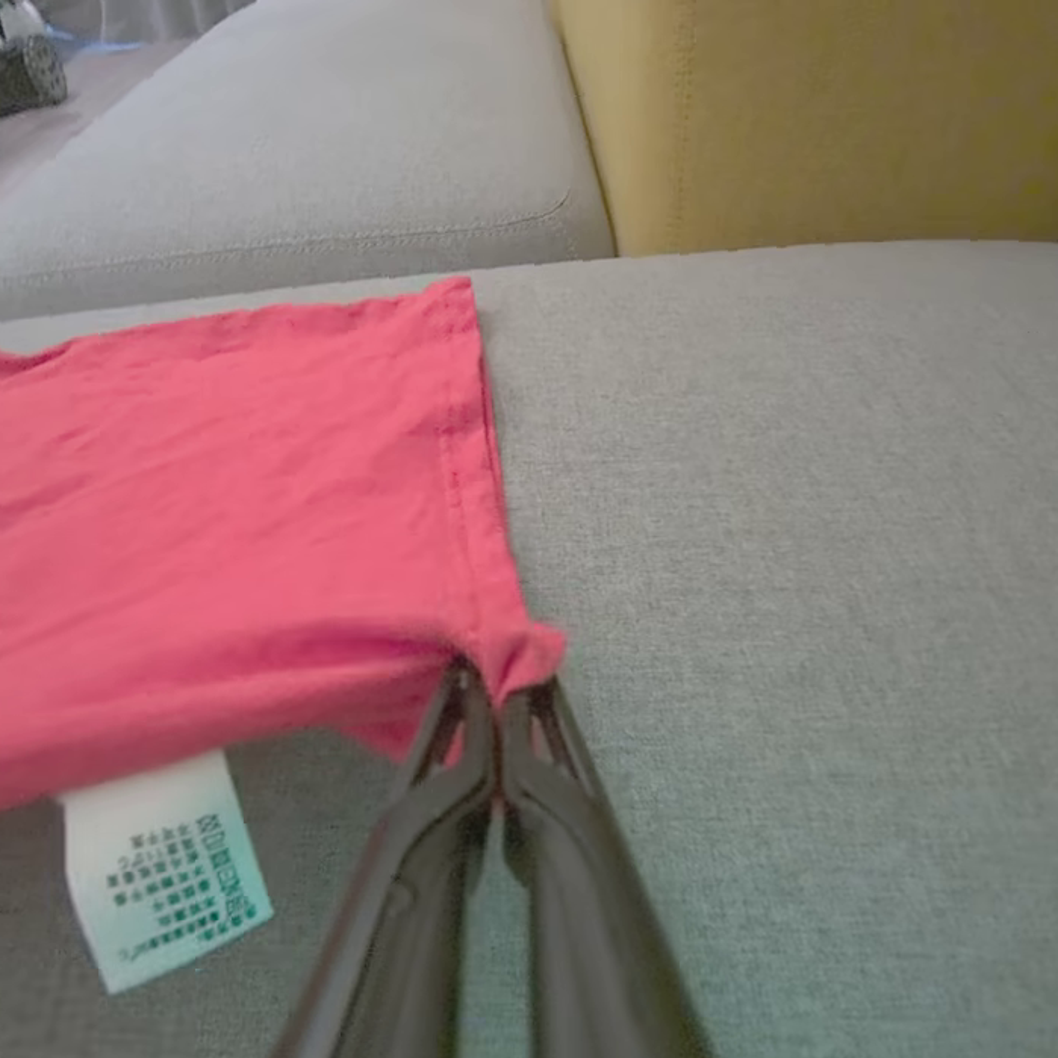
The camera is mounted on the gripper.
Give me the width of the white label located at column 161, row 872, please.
4.1 cm
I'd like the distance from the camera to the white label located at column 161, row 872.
16.8 cm
